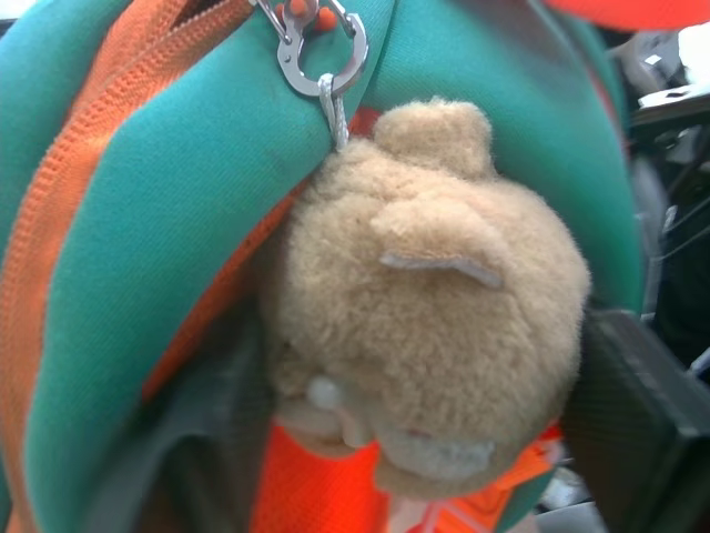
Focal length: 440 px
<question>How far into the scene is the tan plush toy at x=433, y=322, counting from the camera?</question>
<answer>64mm.</answer>
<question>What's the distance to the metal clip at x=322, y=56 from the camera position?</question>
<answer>74mm.</answer>
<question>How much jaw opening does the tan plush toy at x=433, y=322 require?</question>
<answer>63mm.</answer>
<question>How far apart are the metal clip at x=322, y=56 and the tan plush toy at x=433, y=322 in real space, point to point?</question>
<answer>48mm.</answer>
